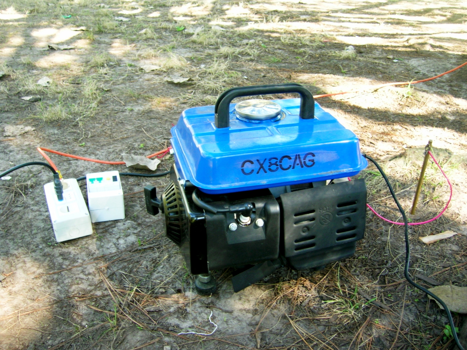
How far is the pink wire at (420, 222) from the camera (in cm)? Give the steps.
Opposite edges: (378, 217), (441, 167)
True span: about 18.6 cm
Span in pixels = sqrt((441 - 378)^2 + (217 - 167)^2) = 80 px
Focal length: about 500 px
Distance from the camera = focal length * true span / span in pixels = 500 * 18.6 / 80 = 116.2 cm
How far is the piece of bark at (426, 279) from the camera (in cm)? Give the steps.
Opposite edges: (416, 274), (439, 285)
True span: about 5.1 cm
Span in pixels = sqrt((439 - 416)^2 + (285 - 274)^2) = 25 px
Distance from the camera = focal length * true span / span in pixels = 500 * 5.1 / 25 = 102.0 cm
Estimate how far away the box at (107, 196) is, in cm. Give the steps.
Opposite edges: (102, 171), (107, 220)
True span: about 11.9 cm
Span in pixels = sqrt((107 - 102)^2 + (220 - 171)^2) = 49 px
Distance from the camera = focal length * true span / span in pixels = 500 * 11.9 / 49 = 121.4 cm
